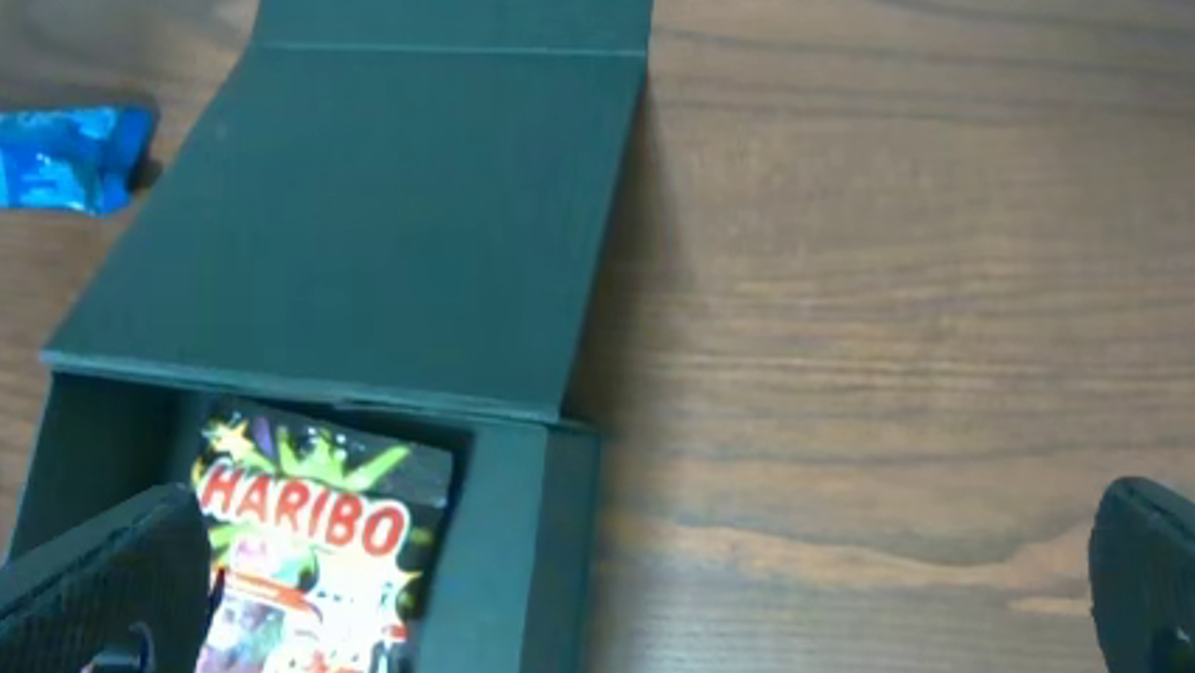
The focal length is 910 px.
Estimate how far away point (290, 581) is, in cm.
36.2
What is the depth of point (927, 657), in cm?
33.6
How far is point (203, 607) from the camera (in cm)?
9.8
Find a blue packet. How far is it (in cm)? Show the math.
Location: (49, 158)
Edges: (9, 113), (9, 208)
Size in pixels = 208 - 113 = 95 px
Actual size ~ 4.5 cm
Distance from the camera = focal length * actual size / size in pixels = 910 * 4.5 / 95 = 43.1 cm
